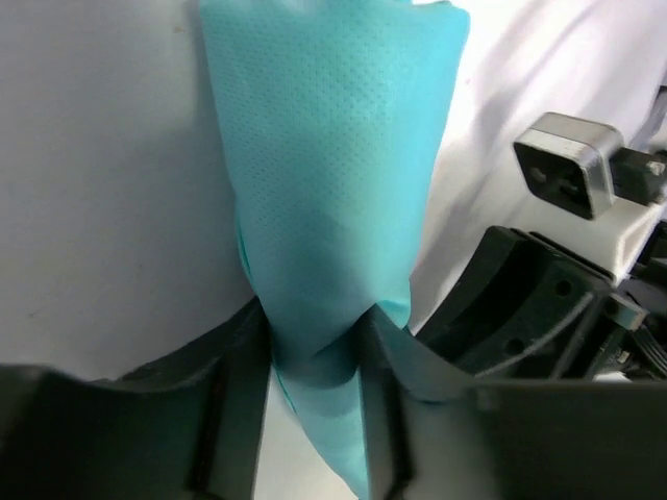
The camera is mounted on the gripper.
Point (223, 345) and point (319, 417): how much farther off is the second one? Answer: Around 5.6 cm
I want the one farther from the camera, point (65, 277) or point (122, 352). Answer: Point (122, 352)
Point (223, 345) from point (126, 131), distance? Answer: Around 5.7 cm
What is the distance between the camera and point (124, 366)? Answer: Around 12.5 cm
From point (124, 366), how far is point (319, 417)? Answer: Around 6.9 cm
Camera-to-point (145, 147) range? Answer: Around 10.3 cm
